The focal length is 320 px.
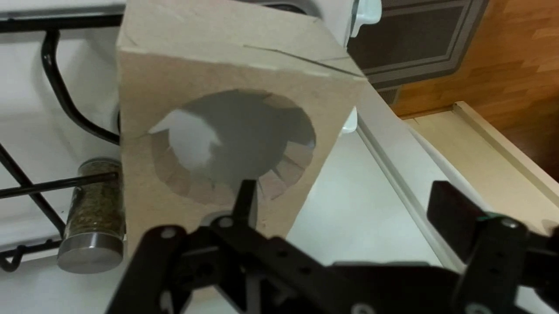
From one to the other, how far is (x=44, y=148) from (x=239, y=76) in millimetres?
183

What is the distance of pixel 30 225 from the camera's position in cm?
28.0

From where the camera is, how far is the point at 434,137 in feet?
5.285

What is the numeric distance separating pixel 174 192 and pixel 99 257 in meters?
0.107

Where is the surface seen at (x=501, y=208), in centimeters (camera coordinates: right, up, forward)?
(90.8, -20.8, 132.9)

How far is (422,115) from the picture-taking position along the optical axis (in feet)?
5.663

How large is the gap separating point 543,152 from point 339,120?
294.2cm

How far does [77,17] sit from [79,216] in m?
0.140

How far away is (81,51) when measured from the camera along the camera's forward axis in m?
0.198

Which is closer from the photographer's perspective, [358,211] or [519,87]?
[358,211]

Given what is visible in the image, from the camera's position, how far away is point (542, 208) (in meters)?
1.338

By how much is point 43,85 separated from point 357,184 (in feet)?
1.268

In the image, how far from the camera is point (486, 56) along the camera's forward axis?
157.3cm

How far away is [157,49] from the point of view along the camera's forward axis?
0.415ft

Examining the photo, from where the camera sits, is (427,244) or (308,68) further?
(427,244)

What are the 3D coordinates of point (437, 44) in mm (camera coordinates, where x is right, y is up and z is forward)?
(684, 501, 1414)

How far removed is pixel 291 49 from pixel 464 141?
169.8cm

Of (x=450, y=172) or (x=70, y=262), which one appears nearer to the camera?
(x=70, y=262)

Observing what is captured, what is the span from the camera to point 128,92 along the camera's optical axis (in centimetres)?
13.3

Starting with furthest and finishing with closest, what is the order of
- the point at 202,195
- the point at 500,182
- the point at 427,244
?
the point at 500,182
the point at 427,244
the point at 202,195

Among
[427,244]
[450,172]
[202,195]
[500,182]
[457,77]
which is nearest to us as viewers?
[202,195]

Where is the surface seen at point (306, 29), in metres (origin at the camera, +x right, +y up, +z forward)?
(0.014, 0.076, 0.189)

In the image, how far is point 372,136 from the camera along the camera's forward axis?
0.544 m
